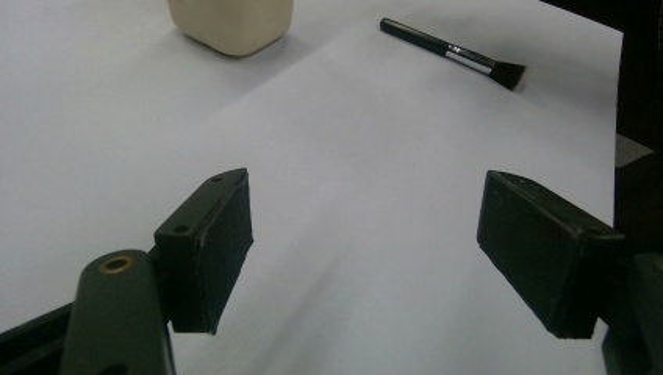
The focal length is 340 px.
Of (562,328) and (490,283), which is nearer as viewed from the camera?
(562,328)

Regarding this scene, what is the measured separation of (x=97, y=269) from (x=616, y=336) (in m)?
0.104

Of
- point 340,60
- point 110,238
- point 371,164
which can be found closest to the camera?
point 110,238

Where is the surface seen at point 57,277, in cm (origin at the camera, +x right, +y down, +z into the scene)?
(-12.2, 4.1, 15.0)

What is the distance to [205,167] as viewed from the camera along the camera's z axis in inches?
7.89

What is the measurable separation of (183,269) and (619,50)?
532 mm

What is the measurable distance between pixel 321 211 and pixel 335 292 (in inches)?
1.89

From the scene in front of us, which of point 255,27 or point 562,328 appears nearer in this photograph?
point 562,328

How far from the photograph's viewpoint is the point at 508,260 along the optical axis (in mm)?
89

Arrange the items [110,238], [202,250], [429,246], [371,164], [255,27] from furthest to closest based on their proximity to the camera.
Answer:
1. [255,27]
2. [371,164]
3. [429,246]
4. [110,238]
5. [202,250]

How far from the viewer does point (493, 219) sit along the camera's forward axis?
9.5cm

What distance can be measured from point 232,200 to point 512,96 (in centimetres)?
30.0

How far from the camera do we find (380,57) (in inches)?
12.26

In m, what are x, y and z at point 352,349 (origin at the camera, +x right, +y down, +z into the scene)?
(0.010, 0.073, 0.151)

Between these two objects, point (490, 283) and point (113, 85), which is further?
point (113, 85)

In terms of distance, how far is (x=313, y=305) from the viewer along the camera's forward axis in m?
0.160

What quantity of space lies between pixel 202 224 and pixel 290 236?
0.110 metres

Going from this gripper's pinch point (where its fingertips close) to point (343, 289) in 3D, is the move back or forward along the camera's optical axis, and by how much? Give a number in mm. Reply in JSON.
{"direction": "forward", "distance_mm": 55}

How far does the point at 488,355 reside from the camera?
0.159m

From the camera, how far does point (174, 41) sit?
0.905ft

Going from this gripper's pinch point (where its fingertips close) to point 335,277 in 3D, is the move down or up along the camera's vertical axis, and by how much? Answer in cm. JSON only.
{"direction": "down", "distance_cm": 3.9}

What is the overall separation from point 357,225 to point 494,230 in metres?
0.103

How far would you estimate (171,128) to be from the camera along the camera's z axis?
21.6 centimetres

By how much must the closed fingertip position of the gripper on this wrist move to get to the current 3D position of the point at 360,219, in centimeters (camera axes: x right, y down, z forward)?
(0.7, 1.2, 8.3)

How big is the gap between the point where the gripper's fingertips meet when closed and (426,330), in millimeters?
87

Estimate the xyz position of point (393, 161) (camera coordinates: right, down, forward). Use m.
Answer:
(0.043, -0.017, 0.229)

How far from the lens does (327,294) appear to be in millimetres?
165
